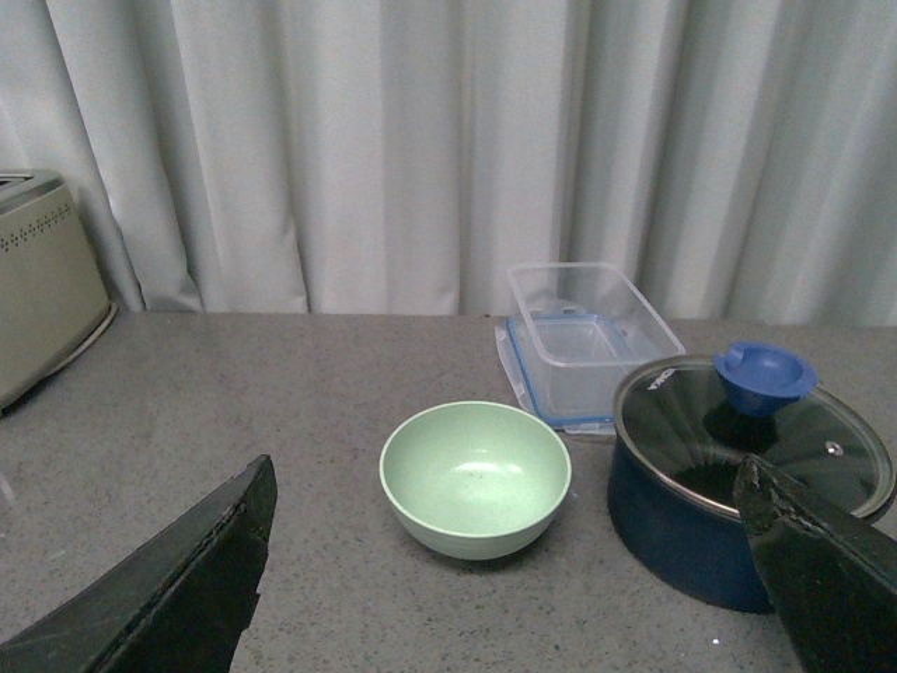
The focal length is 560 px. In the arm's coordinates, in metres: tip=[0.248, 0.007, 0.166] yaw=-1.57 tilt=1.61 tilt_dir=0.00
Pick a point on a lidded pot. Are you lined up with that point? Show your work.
Lidded pot: at (673, 519)
Going straight down, the gripper lands: below the image
Offset right in the image ≈ 0.126 m
Offset up in the image ≈ 0.177 m
Image right, in the arm's axes = (cos(yaw), sin(yaw)) = (cos(-1.57), sin(-1.57)) = (0.001, -1.000)
Image up, in the arm's axes = (-sin(yaw), cos(yaw)) = (1.000, 0.001)
Move = offset right × image right + offset up × image up = 0.126 × (0.001, -1.000) + 0.177 × (1.000, 0.001) = (0.177, -0.126) m
New position = tip + move = (0.248, 0.007) + (0.177, -0.126) = (0.425, -0.119) m
Length of the move = √(0.177² + (-0.126)²) = 0.217 m
Lined up (within 0.02 m)? 0.217 ≥ 0.02, so no
